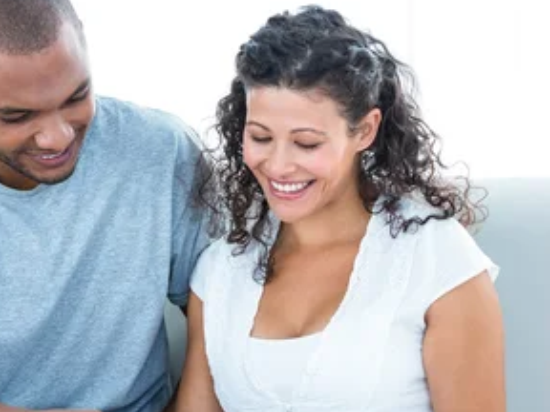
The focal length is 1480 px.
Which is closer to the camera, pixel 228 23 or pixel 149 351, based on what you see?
pixel 149 351

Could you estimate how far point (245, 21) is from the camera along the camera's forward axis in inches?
115

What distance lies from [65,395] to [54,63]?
459 millimetres

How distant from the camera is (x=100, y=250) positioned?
203cm

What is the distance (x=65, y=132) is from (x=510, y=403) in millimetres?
703

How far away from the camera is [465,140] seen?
2802 millimetres

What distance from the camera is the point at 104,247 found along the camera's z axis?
6.68 feet

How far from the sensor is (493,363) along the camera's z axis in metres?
1.77

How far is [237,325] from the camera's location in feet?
6.28

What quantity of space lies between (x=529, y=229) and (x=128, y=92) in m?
1.20

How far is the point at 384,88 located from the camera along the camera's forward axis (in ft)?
6.31

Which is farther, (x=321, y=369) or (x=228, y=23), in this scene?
(x=228, y=23)

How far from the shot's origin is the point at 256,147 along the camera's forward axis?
1869mm

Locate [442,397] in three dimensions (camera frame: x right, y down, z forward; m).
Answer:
(0.20, 0.23, 1.77)

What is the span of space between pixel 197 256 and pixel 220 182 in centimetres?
11

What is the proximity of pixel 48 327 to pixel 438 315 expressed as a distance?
1.83ft

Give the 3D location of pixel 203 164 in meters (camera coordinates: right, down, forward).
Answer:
(-0.10, -0.06, 2.09)

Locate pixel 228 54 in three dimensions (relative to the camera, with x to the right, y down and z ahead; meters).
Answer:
(-0.09, -0.30, 2.95)

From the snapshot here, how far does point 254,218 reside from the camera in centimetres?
201

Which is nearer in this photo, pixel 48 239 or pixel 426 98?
pixel 48 239

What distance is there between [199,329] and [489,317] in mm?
407
